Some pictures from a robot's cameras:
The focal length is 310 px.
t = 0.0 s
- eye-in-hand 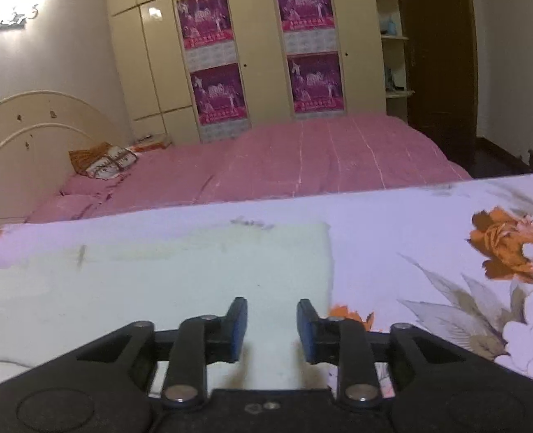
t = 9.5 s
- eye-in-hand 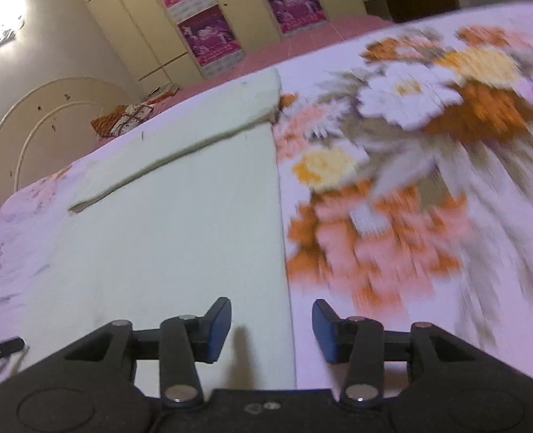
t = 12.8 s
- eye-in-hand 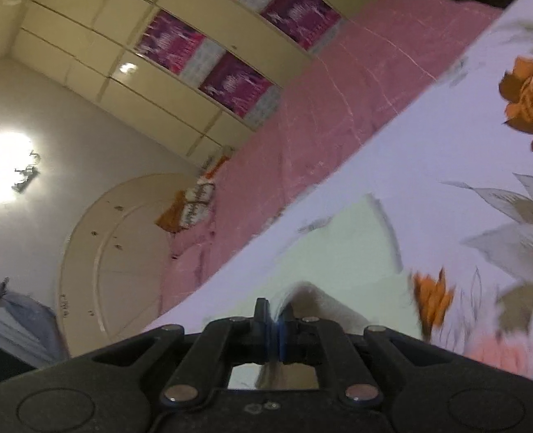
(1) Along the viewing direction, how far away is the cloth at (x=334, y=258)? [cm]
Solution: around 26.8 cm
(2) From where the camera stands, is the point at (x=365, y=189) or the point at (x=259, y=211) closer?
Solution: the point at (x=365, y=189)
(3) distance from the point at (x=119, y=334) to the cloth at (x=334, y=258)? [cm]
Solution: around 138.1 cm
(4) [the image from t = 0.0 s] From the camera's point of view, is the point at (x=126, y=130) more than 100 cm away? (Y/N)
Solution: Y
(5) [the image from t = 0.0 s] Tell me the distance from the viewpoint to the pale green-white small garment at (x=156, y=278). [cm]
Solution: around 26.7 cm
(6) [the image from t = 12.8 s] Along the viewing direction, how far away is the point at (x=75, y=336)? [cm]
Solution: around 112.9 cm
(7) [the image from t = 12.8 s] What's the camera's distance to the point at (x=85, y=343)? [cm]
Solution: around 114.0 cm
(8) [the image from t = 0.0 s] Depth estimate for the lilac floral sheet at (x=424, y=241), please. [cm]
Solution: around 25.1 cm
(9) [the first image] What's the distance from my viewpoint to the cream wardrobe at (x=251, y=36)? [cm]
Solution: around 198.0 cm
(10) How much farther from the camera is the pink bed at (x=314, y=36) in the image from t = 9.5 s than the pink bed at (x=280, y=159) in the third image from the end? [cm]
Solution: 33.6 cm
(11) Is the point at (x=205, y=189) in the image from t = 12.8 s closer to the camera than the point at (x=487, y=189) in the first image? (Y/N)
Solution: N
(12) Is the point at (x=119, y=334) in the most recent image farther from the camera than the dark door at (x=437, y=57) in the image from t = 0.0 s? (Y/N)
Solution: N
